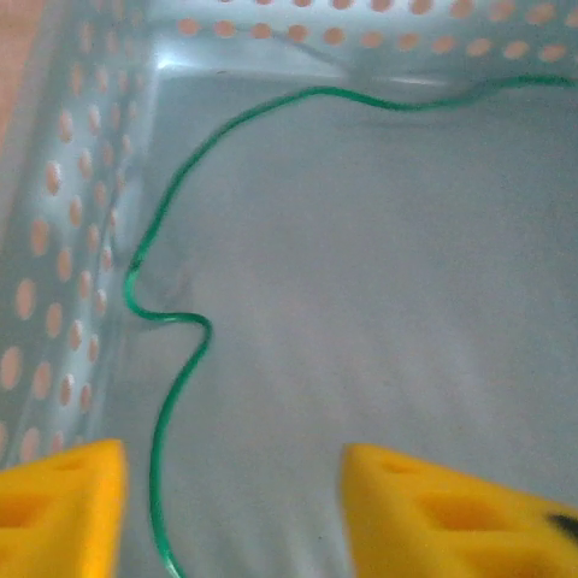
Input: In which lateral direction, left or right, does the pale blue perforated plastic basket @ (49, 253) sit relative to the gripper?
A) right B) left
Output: B)
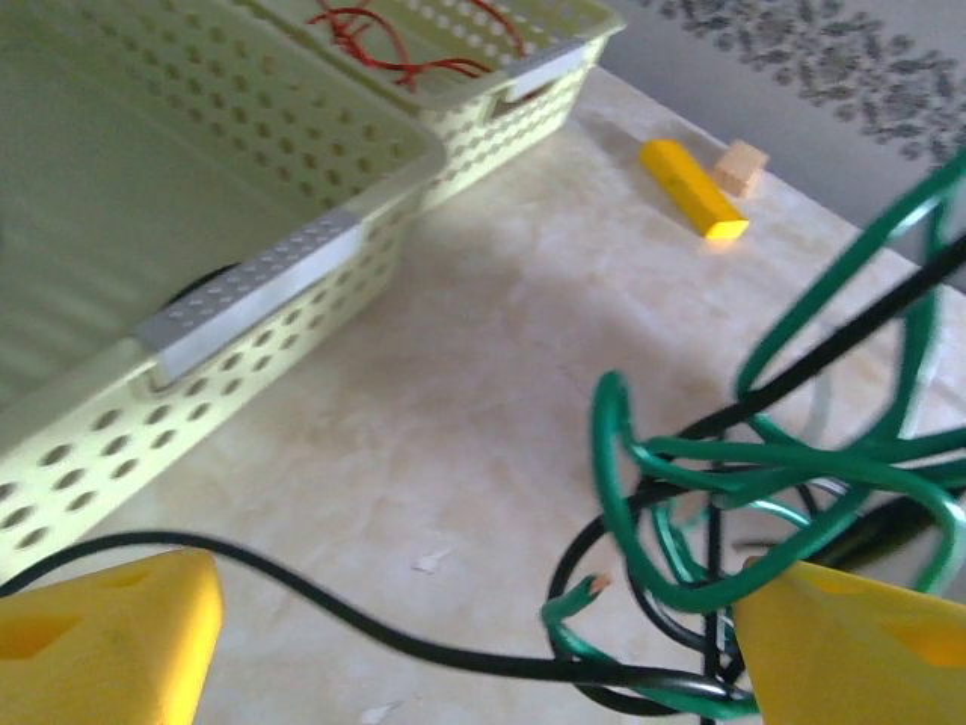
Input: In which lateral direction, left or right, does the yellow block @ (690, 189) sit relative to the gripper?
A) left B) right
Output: B)
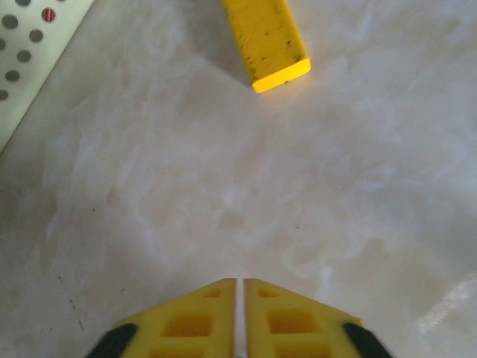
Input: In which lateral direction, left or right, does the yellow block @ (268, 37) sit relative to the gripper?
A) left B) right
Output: B)
